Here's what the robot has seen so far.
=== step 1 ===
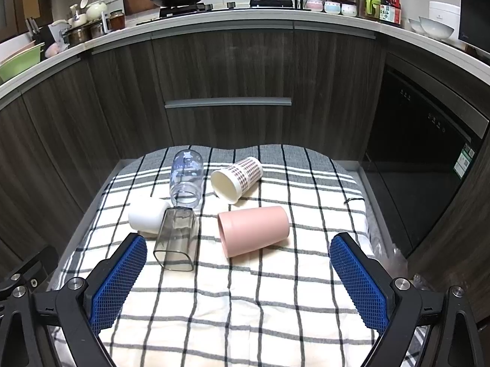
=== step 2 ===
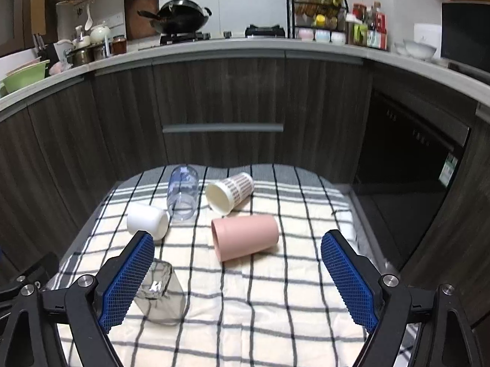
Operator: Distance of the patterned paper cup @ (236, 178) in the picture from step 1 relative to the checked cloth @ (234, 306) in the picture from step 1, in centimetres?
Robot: 22.4 cm
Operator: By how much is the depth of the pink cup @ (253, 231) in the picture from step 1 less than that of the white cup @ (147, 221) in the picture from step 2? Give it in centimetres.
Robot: 5.6 cm
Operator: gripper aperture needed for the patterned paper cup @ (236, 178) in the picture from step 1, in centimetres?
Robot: 6.2 cm
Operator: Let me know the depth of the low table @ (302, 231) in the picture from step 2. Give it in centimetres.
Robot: 43.1 cm
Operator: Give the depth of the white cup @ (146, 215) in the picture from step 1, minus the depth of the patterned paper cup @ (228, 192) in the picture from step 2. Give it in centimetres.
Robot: -8.3 cm
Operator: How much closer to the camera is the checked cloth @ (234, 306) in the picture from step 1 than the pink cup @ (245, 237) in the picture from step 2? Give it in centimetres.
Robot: 6.5 cm
